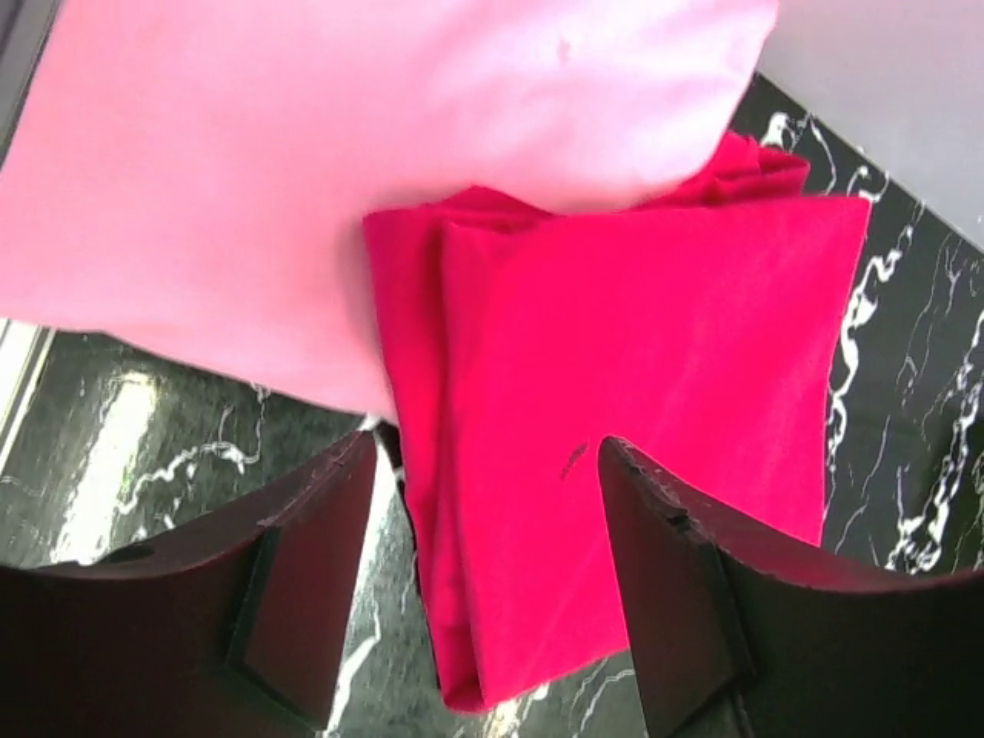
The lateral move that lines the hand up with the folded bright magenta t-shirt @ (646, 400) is 6.5 cm to the right.
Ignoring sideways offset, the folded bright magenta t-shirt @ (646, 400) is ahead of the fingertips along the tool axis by 7.2 cm.
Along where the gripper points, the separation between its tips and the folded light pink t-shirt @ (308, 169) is 10.2 cm.
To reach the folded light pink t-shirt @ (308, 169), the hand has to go left.
